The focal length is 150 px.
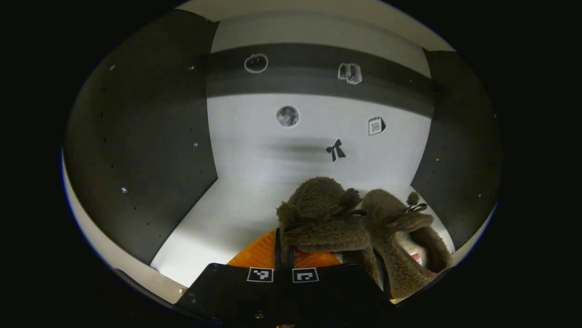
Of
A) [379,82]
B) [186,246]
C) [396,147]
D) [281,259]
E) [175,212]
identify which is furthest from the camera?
[396,147]

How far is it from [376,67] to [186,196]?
0.424 metres

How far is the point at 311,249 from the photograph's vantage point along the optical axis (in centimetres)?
9.6

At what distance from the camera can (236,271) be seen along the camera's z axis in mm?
58

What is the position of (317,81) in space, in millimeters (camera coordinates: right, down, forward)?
(44, -155, 210)

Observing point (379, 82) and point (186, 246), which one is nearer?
point (186, 246)

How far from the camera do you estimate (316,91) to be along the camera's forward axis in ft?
0.722

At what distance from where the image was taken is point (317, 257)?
3.42 inches

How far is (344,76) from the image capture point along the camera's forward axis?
0.652 feet

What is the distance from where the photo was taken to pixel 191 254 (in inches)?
5.09

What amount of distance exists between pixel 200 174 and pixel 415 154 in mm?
474

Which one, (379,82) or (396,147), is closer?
(379,82)

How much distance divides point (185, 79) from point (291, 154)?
253mm

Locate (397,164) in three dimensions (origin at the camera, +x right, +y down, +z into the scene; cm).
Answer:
(24.5, 0.1, 28.1)

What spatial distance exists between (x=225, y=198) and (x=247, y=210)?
0.195ft

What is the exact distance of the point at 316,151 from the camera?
0.920 feet

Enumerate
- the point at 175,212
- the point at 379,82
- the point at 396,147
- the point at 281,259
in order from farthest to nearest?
the point at 396,147, the point at 379,82, the point at 175,212, the point at 281,259

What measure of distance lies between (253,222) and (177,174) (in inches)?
5.84

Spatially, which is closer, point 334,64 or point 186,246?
point 186,246

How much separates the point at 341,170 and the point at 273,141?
15.5 cm

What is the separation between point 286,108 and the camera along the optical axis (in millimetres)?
239

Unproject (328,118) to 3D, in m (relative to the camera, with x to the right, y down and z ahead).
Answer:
(0.065, -0.090, 0.244)

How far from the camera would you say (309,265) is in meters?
0.076
